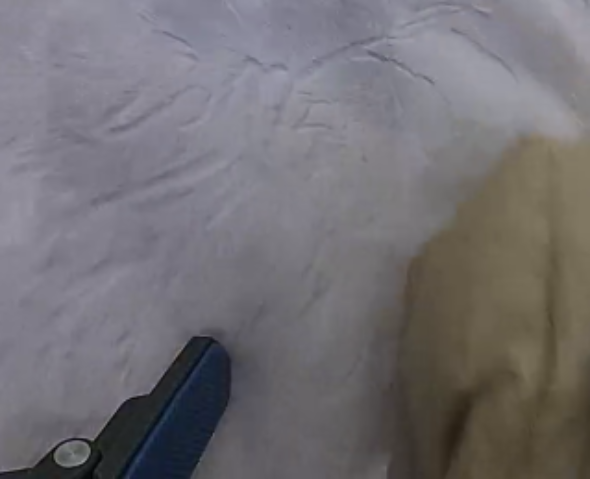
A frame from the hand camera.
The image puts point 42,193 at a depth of 12.0 cm.
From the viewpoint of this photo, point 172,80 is 13.8 cm away.
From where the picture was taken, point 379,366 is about 13.9 cm away.
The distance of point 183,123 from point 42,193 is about 4.1 cm.
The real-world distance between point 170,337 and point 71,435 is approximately 3.4 cm.
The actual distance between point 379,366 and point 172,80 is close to 9.3 cm.
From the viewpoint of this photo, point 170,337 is 12.3 cm away.
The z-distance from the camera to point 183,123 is 13.6 cm.
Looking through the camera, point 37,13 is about 12.8 cm away.
